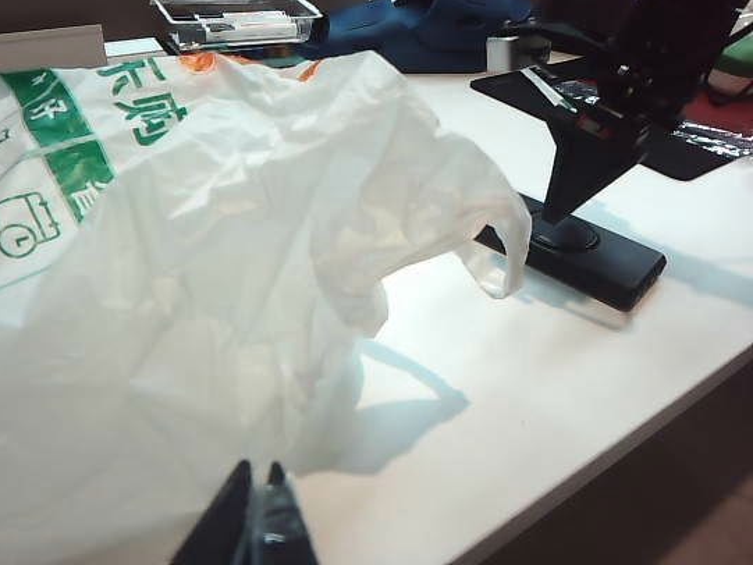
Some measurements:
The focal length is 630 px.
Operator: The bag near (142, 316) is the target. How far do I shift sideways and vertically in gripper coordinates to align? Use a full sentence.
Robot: The sideways and vertical offset from the gripper's axis to the bag near (142, 316) is 5.3 cm to the left and 5.2 cm down.
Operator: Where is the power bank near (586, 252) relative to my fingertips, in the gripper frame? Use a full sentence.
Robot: The fingertips will meet the power bank near (586, 252) after a gripper-frame move of 19.9 cm to the right, 15.6 cm down and 33.2 cm forward.
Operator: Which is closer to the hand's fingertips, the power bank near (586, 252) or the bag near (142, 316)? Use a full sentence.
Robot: Comparing the power bank near (586, 252) with the bag near (142, 316), the fingertips are nearer to the bag.
